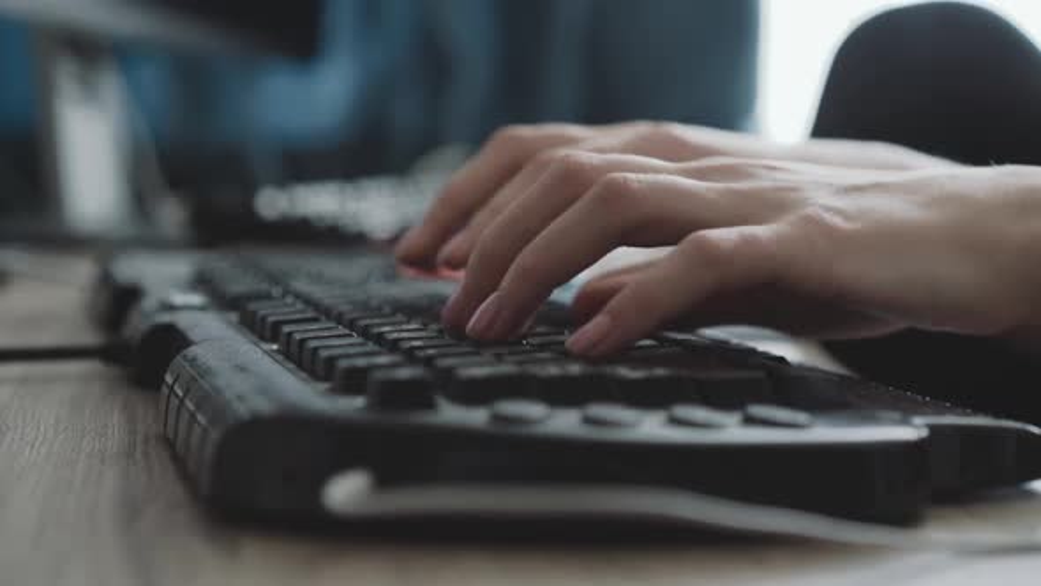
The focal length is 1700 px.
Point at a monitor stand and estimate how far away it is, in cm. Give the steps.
Location: (85, 138)
Edge pixels: (67, 34), (101, 239)
Size in the image = sqrt((101 - 67)**2 + (239 - 34)**2) = 208 px
Actual size ~ 17.0 cm
Distance from the camera = focal length * actual size / size in the image = 1700 * 17.0 / 208 = 138.9 cm
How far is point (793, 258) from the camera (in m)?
0.654
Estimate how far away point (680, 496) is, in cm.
55.8
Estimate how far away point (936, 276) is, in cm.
66.5
